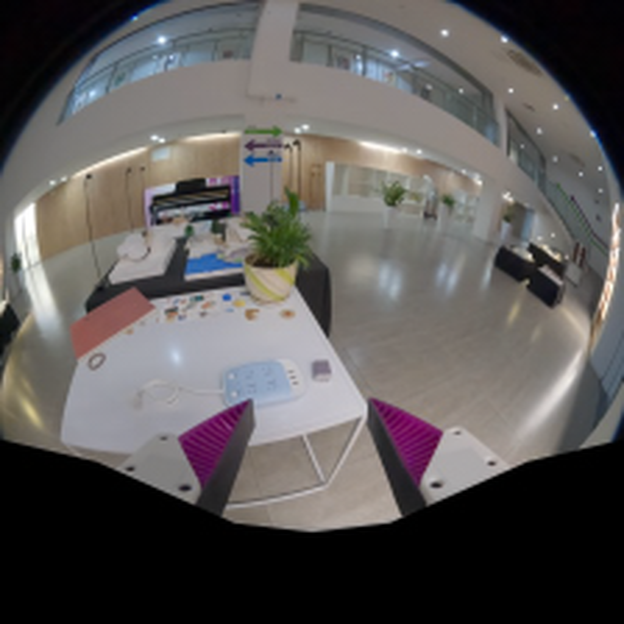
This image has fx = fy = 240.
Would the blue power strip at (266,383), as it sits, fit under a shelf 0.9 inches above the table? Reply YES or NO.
NO
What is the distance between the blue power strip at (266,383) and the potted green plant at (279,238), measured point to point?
16.4 inches
